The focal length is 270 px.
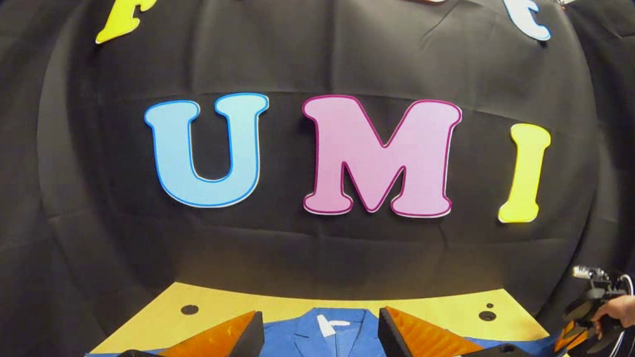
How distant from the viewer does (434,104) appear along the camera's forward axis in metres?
0.532

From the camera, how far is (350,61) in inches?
20.90

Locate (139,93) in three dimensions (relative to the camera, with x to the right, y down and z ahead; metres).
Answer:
(-0.469, -0.267, 0.559)

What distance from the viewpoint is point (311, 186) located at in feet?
2.047

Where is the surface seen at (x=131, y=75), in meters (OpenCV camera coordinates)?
(-0.504, -0.333, 0.544)

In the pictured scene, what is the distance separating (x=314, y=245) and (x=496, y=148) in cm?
54.3

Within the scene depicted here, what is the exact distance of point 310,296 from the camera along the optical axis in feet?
2.288

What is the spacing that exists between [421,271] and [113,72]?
1.094 meters

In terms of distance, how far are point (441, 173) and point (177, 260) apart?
2.526ft

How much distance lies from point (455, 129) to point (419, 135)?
0.306 ft

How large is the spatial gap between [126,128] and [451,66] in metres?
0.836

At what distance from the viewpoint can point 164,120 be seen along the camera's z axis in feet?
1.893

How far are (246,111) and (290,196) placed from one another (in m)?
0.251

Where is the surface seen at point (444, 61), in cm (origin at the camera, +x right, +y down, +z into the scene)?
(28.3, -30.6, 50.2)

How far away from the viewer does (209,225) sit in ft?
2.124

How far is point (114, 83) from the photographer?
21.42 inches

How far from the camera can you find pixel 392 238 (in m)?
0.647

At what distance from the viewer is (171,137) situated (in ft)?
1.929
